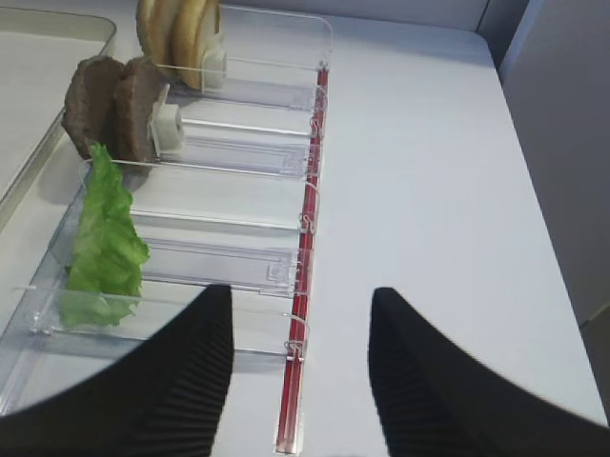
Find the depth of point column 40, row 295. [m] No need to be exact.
0.32 metres

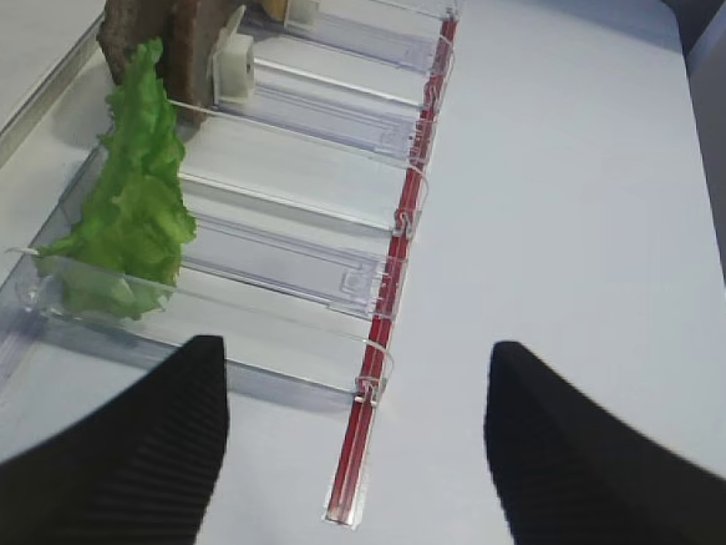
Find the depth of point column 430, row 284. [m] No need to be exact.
0.34 metres

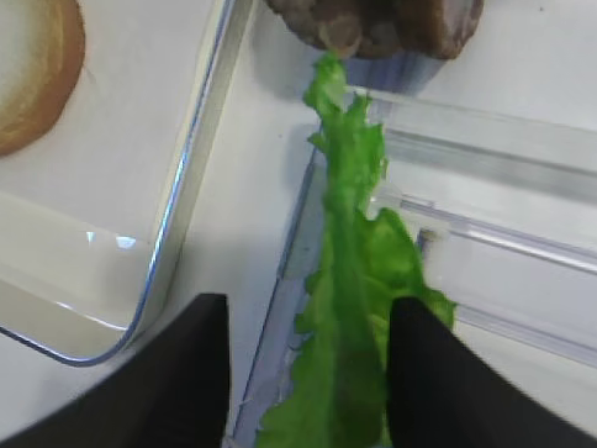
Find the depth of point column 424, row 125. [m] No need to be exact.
0.21 metres

